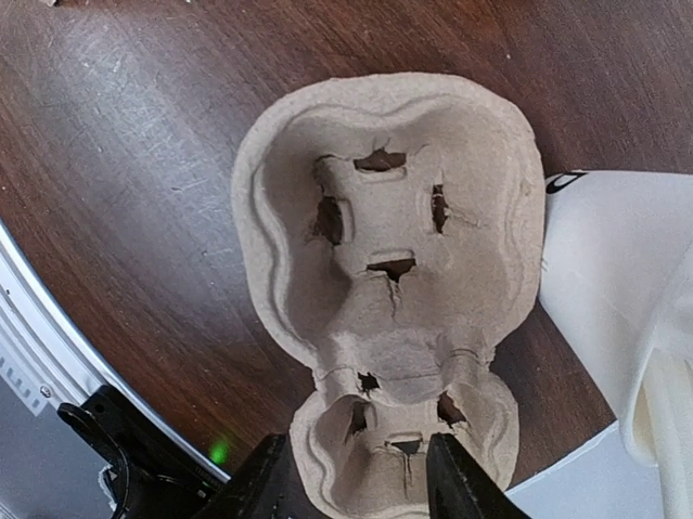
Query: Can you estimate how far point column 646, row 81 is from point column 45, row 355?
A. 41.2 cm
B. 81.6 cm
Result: A.
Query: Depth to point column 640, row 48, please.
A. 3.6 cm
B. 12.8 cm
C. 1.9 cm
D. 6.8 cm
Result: B.
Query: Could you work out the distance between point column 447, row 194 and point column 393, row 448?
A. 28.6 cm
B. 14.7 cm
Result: B.
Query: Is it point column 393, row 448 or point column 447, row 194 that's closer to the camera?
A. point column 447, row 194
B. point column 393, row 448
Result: A.
